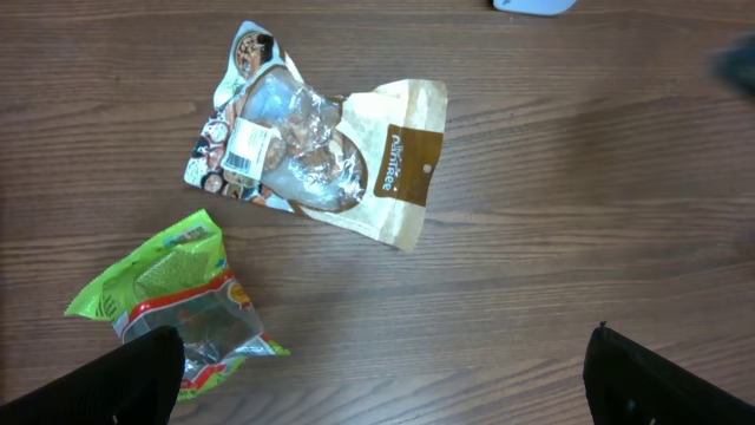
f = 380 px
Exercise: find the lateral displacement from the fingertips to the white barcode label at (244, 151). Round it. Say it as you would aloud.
Twelve centimetres left

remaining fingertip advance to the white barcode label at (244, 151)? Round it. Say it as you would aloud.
Twenty-six centimetres

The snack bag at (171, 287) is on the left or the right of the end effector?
Left

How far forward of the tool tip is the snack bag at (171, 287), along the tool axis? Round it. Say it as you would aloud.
Eighteen centimetres

